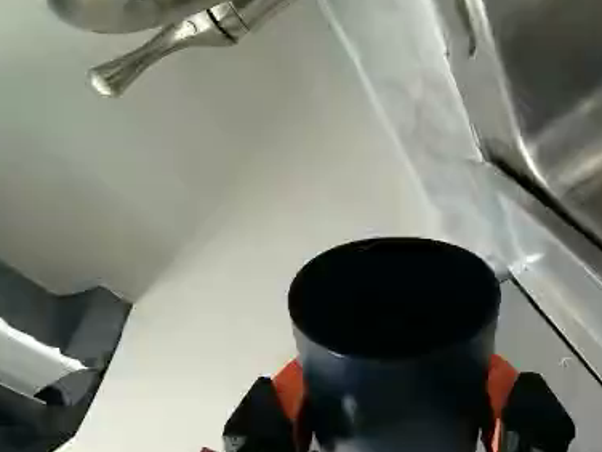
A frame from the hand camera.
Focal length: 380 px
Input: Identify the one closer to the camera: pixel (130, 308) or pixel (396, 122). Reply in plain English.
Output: Pixel (396, 122) is in front.
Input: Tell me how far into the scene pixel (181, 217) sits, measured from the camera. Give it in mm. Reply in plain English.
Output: 539 mm from the camera.
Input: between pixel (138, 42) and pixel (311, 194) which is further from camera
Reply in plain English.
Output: I'd go with pixel (311, 194).
